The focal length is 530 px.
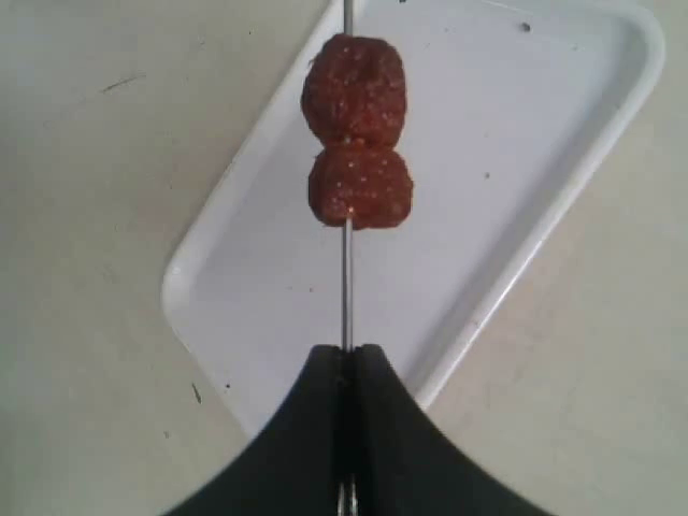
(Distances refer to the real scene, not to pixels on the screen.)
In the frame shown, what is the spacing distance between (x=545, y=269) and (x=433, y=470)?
0.166m

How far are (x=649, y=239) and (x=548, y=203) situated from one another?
0.039 meters

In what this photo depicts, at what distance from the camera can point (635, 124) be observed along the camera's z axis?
0.706 ft

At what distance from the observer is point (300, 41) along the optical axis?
0.346 m

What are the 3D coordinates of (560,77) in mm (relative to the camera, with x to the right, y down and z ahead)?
(97, -71, 237)

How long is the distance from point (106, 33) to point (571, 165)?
457mm

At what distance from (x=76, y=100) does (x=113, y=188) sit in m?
0.137

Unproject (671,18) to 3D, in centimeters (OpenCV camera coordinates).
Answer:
(13.5, -8.9, 21.9)

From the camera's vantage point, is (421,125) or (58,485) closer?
(421,125)

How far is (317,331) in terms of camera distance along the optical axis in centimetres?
27.4

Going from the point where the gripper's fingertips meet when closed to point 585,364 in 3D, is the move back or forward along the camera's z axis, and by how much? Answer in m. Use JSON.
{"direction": "forward", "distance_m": 0.082}

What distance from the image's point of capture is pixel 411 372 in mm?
239

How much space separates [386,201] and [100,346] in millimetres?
332

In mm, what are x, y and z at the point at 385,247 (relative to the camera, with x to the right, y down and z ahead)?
(22, 5, 264)

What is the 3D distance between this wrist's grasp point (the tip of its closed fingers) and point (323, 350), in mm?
14

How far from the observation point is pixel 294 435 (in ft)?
0.261

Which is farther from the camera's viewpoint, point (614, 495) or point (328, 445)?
point (614, 495)

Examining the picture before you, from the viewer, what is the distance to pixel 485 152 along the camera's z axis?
0.812ft

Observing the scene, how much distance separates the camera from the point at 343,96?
0.113m

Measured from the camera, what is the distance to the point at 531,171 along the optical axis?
0.233 m

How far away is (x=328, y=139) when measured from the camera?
0.116m

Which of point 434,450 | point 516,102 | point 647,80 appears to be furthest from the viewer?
point 516,102

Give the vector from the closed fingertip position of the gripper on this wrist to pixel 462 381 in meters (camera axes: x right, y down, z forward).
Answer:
(0.050, 0.028, 0.107)

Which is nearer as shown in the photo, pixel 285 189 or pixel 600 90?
pixel 600 90

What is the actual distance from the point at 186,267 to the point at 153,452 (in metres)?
0.112

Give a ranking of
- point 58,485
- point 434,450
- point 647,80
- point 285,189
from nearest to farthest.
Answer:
point 434,450 < point 647,80 < point 285,189 < point 58,485

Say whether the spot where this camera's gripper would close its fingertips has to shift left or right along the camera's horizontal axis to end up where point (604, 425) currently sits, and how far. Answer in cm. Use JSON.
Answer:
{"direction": "right", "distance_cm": 9.3}
